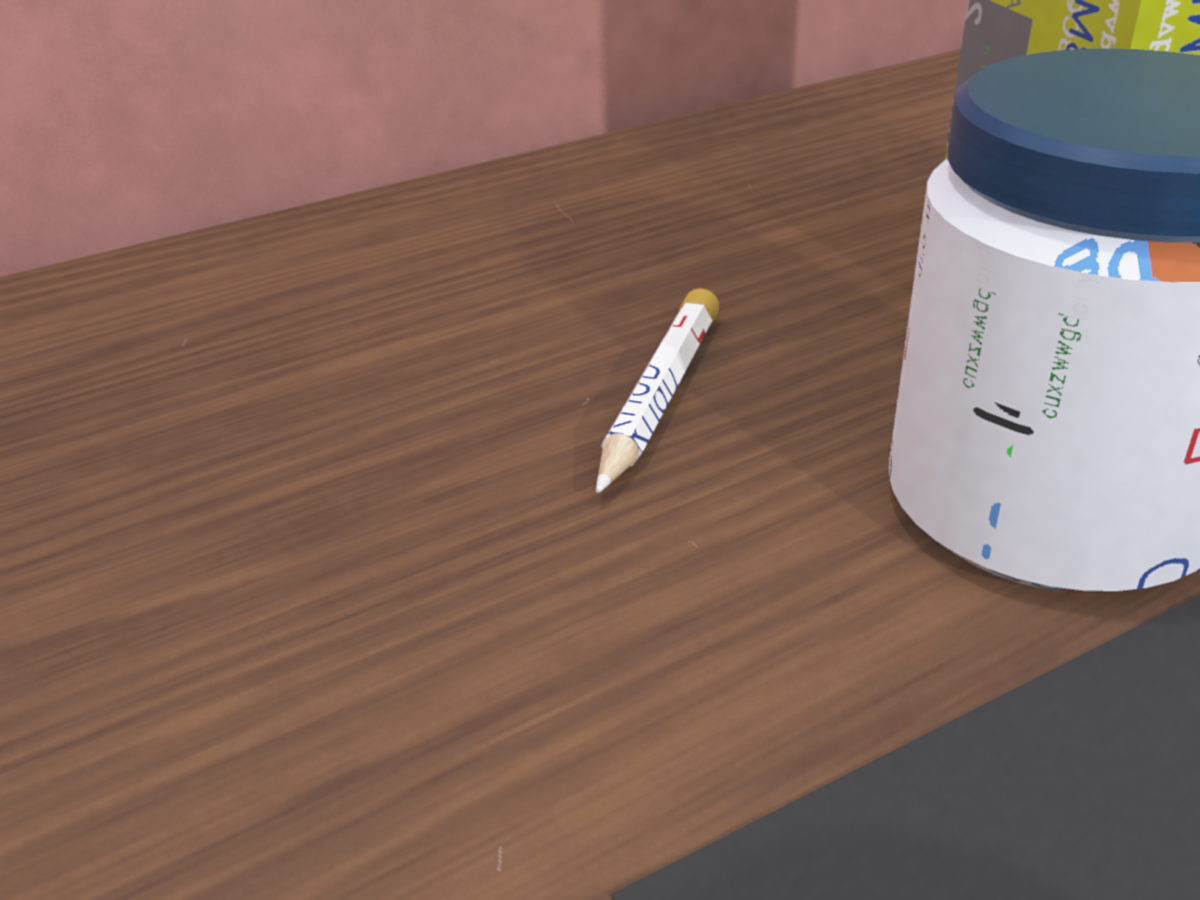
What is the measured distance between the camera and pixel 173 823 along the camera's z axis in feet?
0.645

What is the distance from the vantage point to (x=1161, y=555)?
224mm

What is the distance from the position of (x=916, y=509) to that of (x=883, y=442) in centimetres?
4.1

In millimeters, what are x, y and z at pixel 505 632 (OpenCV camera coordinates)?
(-20, 38, 233)

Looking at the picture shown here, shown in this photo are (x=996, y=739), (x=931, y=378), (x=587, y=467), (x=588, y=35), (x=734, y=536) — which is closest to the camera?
(x=996, y=739)

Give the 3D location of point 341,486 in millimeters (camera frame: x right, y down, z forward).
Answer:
(-64, 9, 277)

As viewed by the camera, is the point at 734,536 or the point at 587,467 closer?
the point at 734,536

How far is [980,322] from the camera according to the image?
0.211 meters

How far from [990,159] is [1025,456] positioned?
0.057 meters

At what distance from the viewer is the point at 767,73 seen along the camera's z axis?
530 millimetres

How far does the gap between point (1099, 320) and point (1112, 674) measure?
70 millimetres

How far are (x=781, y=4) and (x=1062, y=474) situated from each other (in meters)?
0.366

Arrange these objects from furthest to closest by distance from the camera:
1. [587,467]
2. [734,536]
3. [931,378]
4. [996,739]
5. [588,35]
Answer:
[588,35]
[587,467]
[734,536]
[931,378]
[996,739]

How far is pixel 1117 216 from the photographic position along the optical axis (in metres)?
0.188

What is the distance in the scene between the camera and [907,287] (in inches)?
13.97

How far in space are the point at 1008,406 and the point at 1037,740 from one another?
62 mm

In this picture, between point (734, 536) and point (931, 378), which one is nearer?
point (931, 378)

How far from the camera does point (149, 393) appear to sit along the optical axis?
0.318 metres

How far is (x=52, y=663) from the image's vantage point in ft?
0.755

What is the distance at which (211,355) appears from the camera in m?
0.335

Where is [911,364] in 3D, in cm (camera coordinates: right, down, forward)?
(6.6, -1.8, 23.9)

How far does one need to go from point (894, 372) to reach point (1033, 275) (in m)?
0.115

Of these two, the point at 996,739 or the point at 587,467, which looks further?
the point at 587,467
